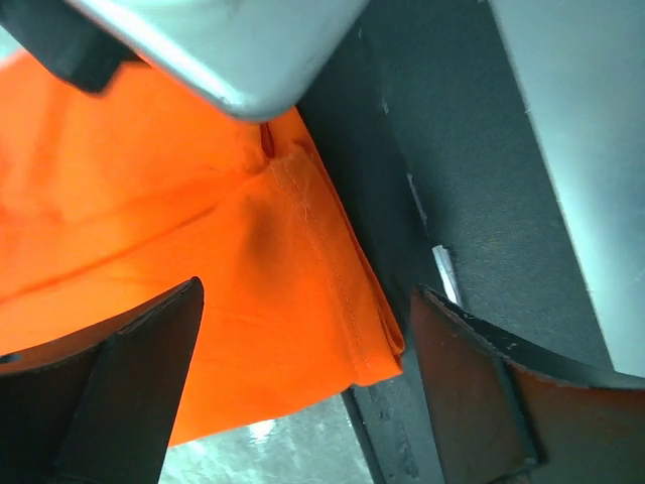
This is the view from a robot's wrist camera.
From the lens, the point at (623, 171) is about 16.3 centimeters away.
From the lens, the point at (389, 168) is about 18.2 centimeters away.
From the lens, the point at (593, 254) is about 16.9 centimeters away.
